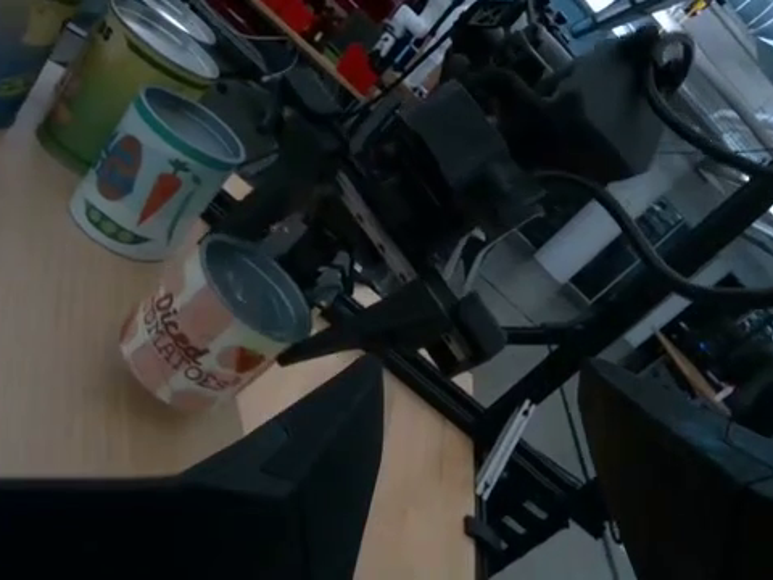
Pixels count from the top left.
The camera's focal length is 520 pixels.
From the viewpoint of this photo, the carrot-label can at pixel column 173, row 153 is 27.8 centimeters away.
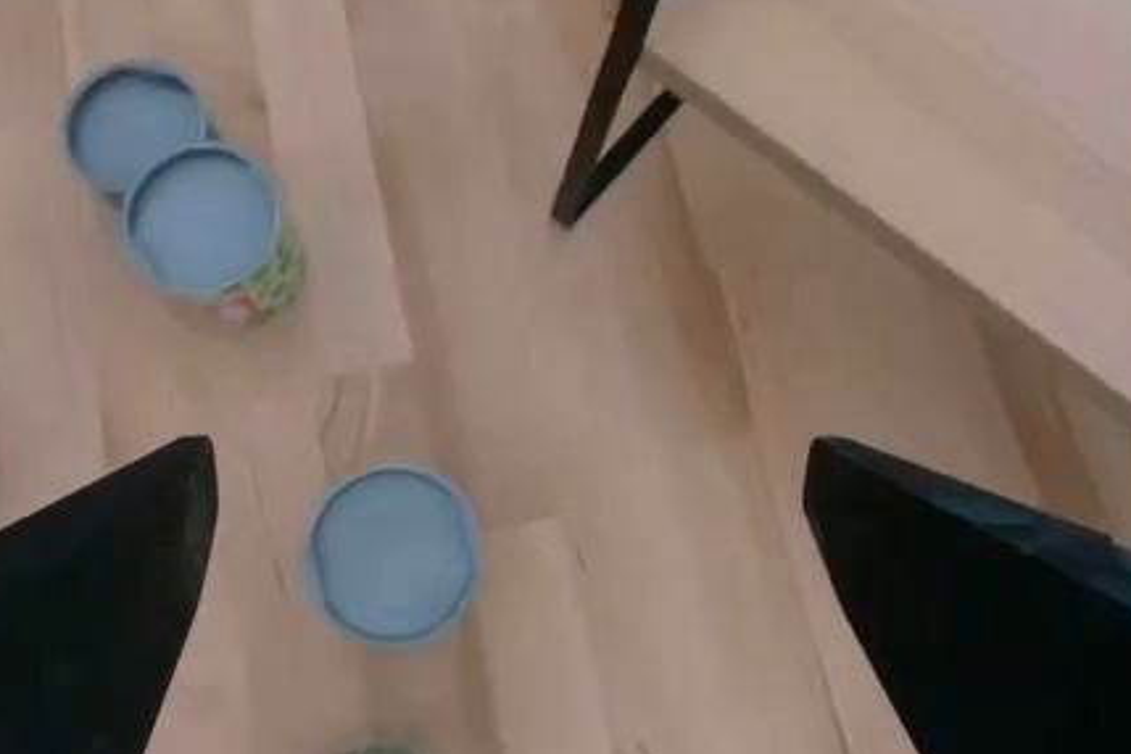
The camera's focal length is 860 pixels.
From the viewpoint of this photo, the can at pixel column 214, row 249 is 34.3 centimeters away.
